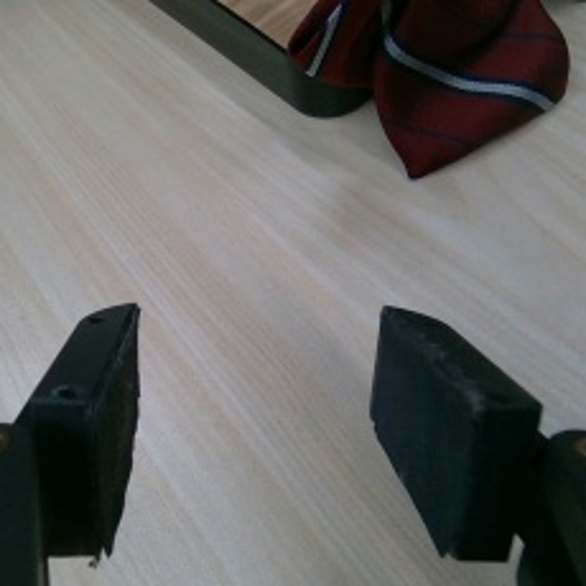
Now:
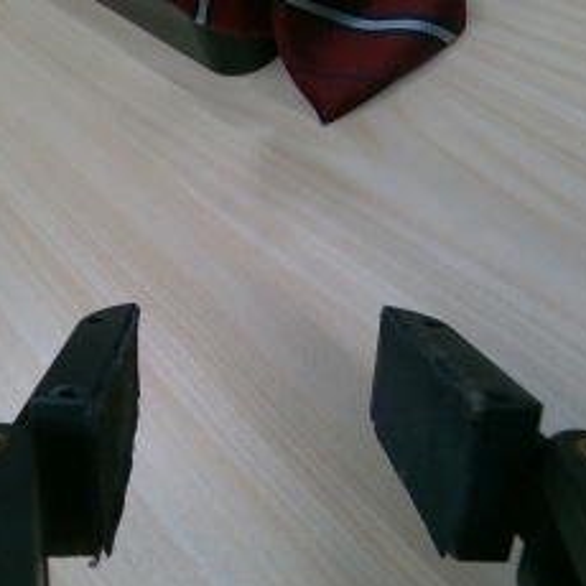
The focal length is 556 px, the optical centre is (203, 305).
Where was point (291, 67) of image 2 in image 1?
[385, 119]
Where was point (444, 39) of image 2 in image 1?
[541, 106]
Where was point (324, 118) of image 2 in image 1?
[412, 173]
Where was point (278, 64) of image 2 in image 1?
[371, 114]
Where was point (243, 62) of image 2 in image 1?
[329, 104]
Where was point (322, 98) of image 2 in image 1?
[412, 153]
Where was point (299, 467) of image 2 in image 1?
[367, 529]
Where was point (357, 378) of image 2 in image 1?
hidden
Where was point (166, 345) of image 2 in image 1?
[236, 388]
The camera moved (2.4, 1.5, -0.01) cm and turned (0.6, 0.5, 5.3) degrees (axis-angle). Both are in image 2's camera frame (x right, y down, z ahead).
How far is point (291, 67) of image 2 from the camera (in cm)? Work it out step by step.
Same point in image 1: (385, 119)
Lens distortion: small
With the camera's turn undone = (385, 119) rotated by (-0.6, -0.5, -5.3) degrees = (361, 110)
Parallax in x = 361 - 291 = 70 px
Pixels from centre = 361 - 203 = 158 px
Depth = (focal length × move right - pixels from centre × move ahead) / parallax = (556 × 2.4 - 158 × (-0.01)) / 70 = (1334.4 - (-1.58)) / 70 = 1335.98 / 70 = 19.1 cm
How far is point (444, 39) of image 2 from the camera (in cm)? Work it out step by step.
Same point in image 1: (541, 106)
Lens distortion: small
With the camera's turn undone = (541, 106) rotated by (-0.6, -0.5, -5.3) degrees = (514, 84)
Parallax in x = 514 - 444 = 70 px
Pixels from centre = 514 - 203 = 311 px
Depth = (focal length × move right - pixels from centre × move ahead) / parallax = (556 × 2.4 - 311 × (-0.01)) / 70 = (1334.4 - (-3.11)) / 70 = 1337.51 / 70 = 19.1 cm
